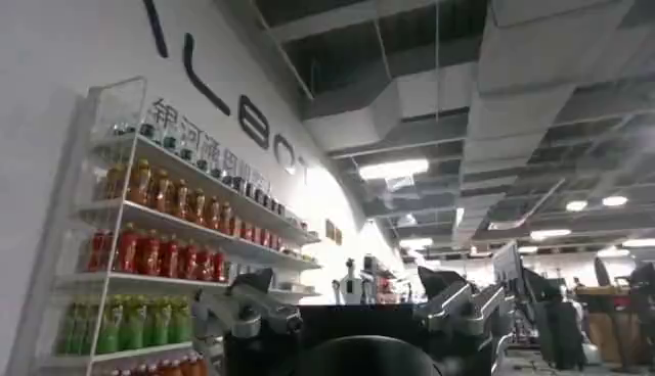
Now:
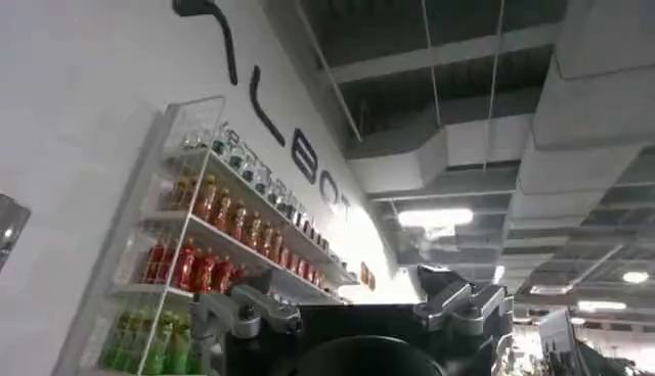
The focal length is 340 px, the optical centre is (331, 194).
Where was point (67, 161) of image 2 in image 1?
out of view
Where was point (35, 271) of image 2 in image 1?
out of view
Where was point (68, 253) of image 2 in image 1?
out of view
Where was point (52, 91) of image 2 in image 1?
out of view
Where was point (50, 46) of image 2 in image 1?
out of view
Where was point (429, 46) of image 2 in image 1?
out of view
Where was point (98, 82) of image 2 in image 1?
out of view
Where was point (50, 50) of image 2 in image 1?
out of view
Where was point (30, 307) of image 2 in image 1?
out of view
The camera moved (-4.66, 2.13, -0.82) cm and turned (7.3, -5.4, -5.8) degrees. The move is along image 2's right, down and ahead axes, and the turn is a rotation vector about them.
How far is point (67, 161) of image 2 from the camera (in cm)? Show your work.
In image 1: out of view, so can't triangulate
Depth ≈ 55.1 cm
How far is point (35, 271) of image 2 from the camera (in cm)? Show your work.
In image 1: out of view, so can't triangulate
Depth ≈ 49.5 cm
